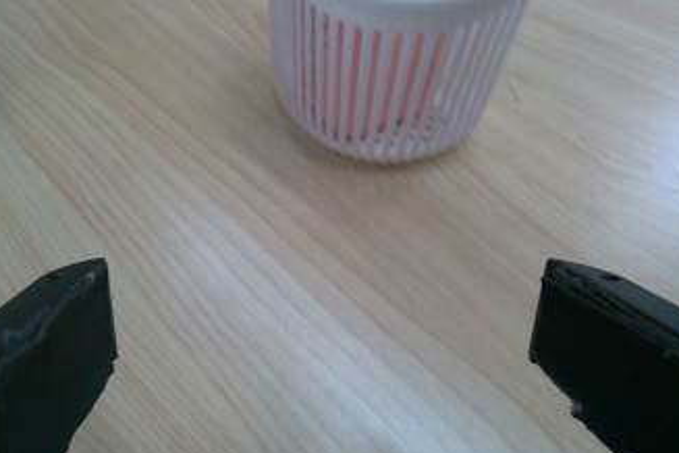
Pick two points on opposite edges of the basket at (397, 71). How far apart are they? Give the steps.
Physical size: about 10.6 cm
Edge pixels: (275, 82), (495, 82)
Size in the image = 495 - 275 = 220 px
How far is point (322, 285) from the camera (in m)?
0.196
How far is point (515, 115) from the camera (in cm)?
25.0
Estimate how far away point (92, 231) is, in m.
0.218
